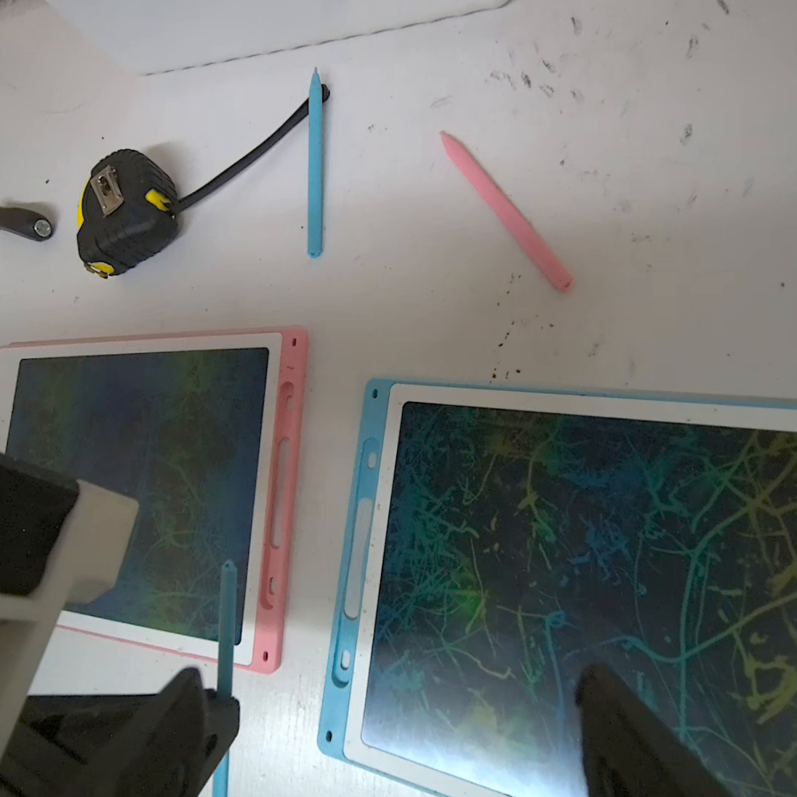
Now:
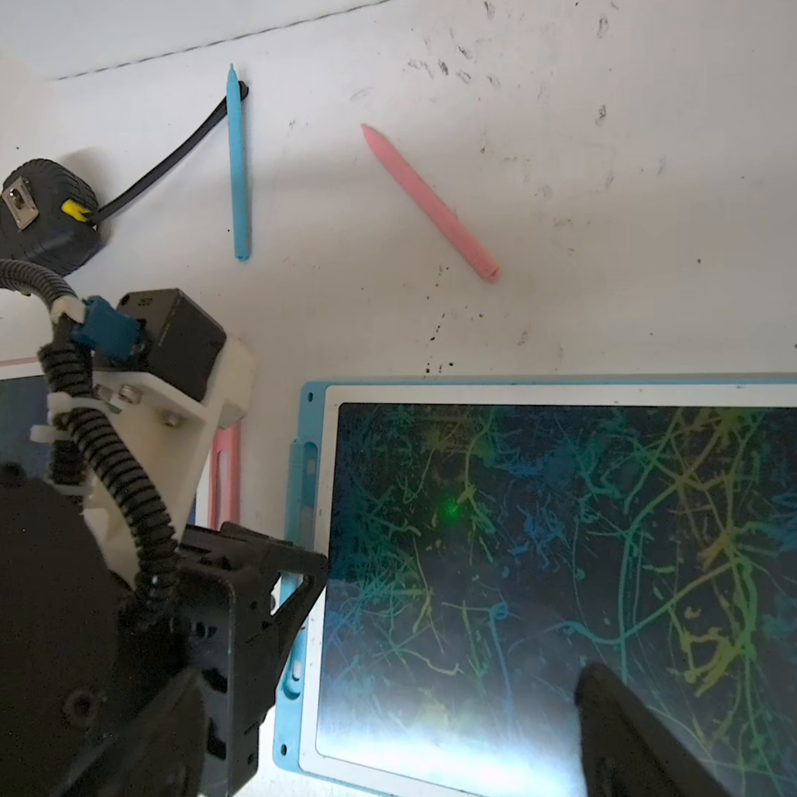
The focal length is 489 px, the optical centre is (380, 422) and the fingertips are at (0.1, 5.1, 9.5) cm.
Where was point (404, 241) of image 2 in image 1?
[477, 247]
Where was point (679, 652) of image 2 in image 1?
[742, 677]
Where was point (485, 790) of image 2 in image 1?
[531, 796]
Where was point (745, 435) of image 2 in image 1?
out of view
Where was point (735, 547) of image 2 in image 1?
out of view
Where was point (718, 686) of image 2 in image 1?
[782, 716]
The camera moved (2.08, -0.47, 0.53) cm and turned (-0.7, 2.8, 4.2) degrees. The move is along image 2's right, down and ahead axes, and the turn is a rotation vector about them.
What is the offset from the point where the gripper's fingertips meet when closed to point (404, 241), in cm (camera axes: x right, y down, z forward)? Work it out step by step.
Match in image 1: (477, 247)
Lens distortion: small
Without the rotation = (477, 247) rotated by (0.7, -2.8, -4.2) degrees = (440, 236)
Parallax in x = 440 - 404 = 36 px
Pixels from centre = 440 - 380 = 60 px
Depth = (focal length * move right - pixels from centre * move ahead) / parallax = (489 * 2.08 - 60 * 0.53) / 36 = (1017.12 - 31.8) / 36 = 985.32 / 36 = 27.4 cm
Right of the camera ≈ 1.3 cm
Down from the camera ≈ -9.5 cm
From the fingertips = (right, down, depth) - fingertips = (1.3, -9.5, 27.4) - (0.1, 5.1, 9.5) = (1.2, -14.6, 17.9) cm
Between the fingers? no
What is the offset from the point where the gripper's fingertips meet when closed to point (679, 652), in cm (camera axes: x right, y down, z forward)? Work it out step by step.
Match in image 1: (742, 677)
Lens distortion: small
Without the rotation = (742, 677) rotated by (0.7, -2.8, -4.2) degrees = (721, 636)
Parallax in x = 721 - 679 = 42 px
Pixels from centre = 721 - 380 = 341 px
Depth = (focal length * move right - pixels from centre * move ahead) / parallax = (489 * 2.08 - 341 * 0.53) / 42 = (1017.12 - 180.73) / 42 = 836.39 / 42 = 19.9 cm
Right of the camera ≈ 12.1 cm
Down from the camera ≈ 8.8 cm
From the fingertips = (right, down, depth) - fingertips = (12.1, 8.8, 19.9) - (0.1, 5.1, 9.5) = (12.0, 3.7, 10.4) cm
Between the fingers? no
